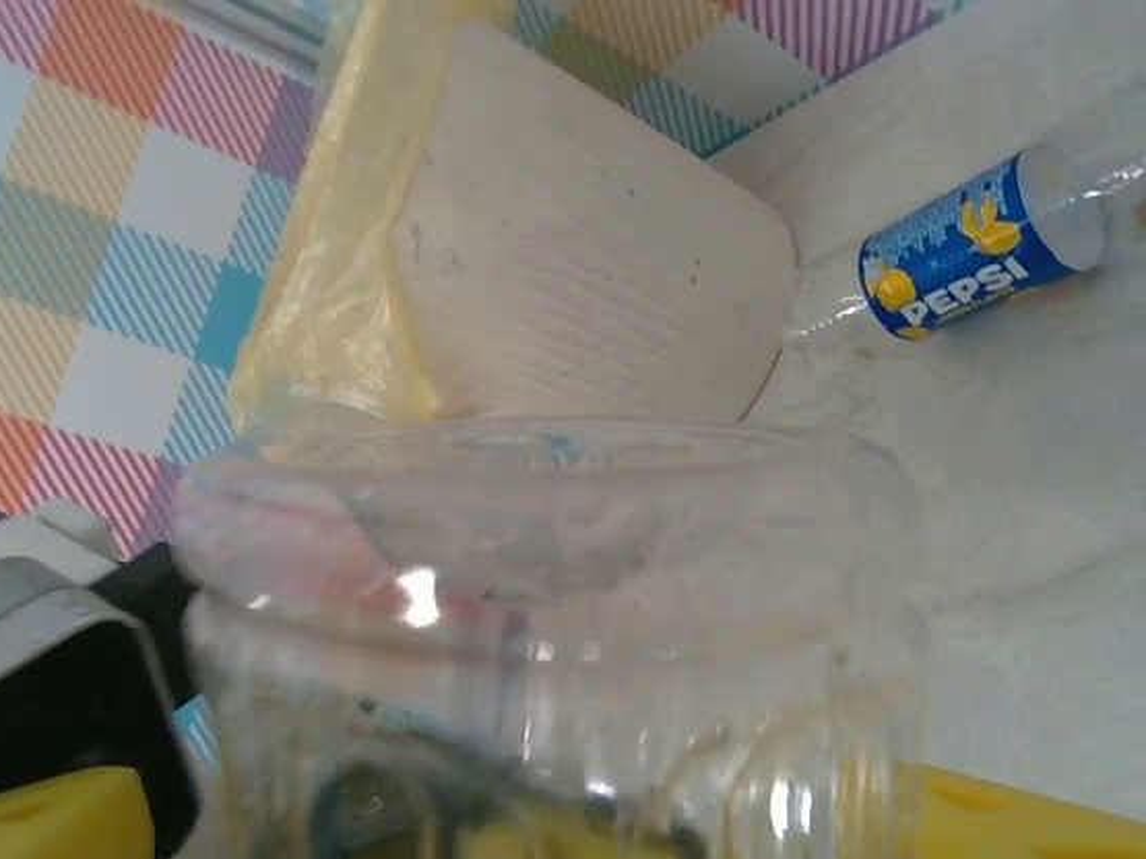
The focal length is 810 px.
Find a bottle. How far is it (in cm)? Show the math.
Location: (1056, 211)
Opposite edges: (954, 190), (1014, 296)
Apparent size = sqrt((1014 - 954)**2 + (296 - 190)**2) = 122 px
True size ~ 5.2 cm
Distance from the camera = focal length * true size / apparent size = 810 * 5.2 / 122 = 34.5 cm
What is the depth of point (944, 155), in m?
0.44
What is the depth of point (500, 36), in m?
0.44
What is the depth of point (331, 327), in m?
0.44
